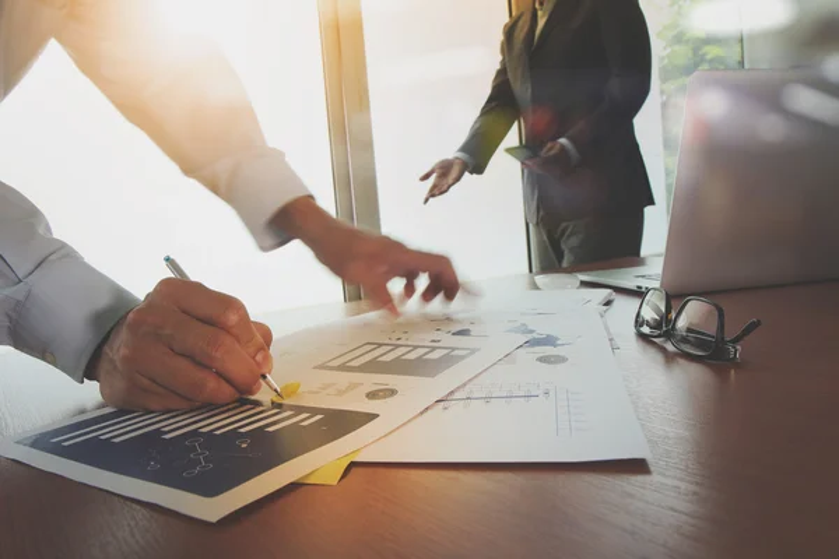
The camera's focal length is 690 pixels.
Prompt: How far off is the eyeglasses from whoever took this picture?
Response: Roughly 73.2 centimetres.

